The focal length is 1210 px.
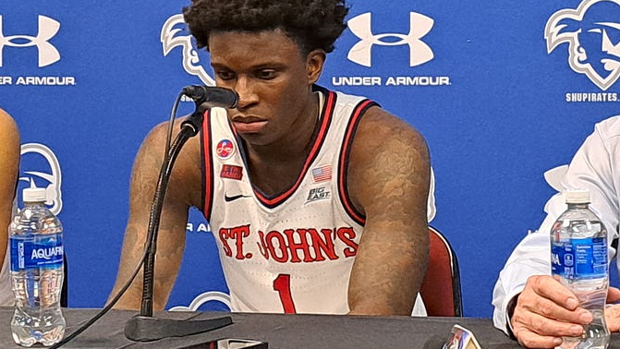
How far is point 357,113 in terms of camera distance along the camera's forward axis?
2427mm

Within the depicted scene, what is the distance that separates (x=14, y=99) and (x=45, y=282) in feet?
5.94

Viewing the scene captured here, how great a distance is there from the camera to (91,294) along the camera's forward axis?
3.31m

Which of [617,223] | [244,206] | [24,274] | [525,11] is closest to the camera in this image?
[24,274]

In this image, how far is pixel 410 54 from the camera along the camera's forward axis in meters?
3.09

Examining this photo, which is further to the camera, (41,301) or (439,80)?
(439,80)

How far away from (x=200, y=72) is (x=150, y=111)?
177 millimetres

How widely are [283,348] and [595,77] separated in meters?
1.70

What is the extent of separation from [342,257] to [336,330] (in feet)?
2.44

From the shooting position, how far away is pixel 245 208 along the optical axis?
241cm

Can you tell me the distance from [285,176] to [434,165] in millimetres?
783

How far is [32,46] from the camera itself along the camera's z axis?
10.9 feet

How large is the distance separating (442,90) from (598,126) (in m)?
1.01

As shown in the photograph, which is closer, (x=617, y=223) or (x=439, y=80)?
(x=617, y=223)

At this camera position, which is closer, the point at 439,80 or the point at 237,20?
the point at 237,20

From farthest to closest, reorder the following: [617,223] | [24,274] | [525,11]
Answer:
[525,11]
[617,223]
[24,274]

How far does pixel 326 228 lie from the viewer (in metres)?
2.38

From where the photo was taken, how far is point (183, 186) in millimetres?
2411

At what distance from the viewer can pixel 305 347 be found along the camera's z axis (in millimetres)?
1536

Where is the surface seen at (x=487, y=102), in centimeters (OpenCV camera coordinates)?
(45, -18, 305)

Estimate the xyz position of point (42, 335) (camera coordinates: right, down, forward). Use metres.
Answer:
(-0.35, 0.21, 1.61)

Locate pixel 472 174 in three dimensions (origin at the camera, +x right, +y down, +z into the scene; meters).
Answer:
(0.41, 0.00, 3.07)

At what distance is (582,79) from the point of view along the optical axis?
300 cm
